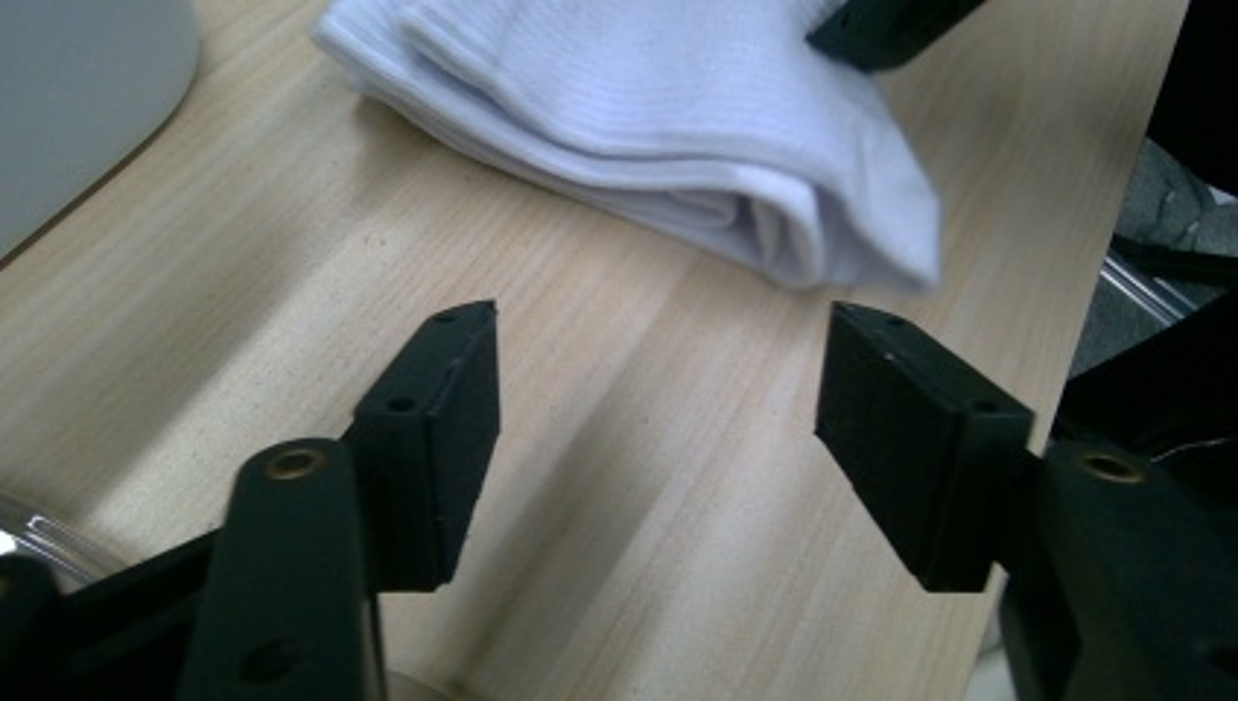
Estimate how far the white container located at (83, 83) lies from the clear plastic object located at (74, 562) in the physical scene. 8.3 centimetres.
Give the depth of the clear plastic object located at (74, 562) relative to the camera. 10.8 centimetres.
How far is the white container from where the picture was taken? 11.0 centimetres.
